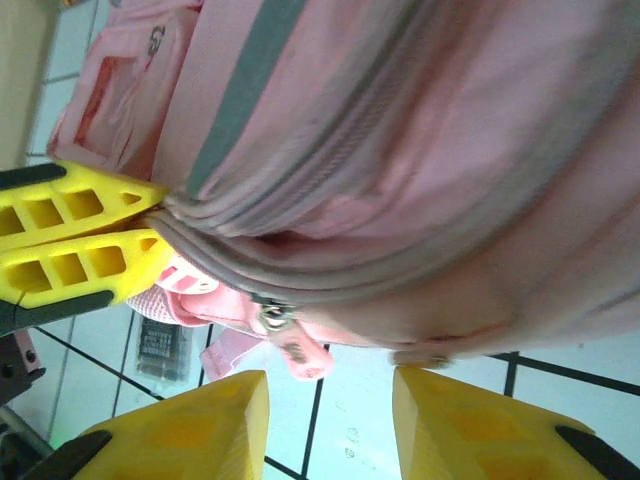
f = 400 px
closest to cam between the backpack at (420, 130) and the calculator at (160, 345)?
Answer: The backpack.
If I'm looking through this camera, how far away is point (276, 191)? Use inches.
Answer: 3.9 inches.
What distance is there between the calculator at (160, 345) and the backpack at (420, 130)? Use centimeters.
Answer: 28.2 centimeters.
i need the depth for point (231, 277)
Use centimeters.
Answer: 11.2 centimeters.
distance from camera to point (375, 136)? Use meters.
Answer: 0.089 meters.
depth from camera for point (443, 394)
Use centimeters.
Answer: 7.5 centimeters.
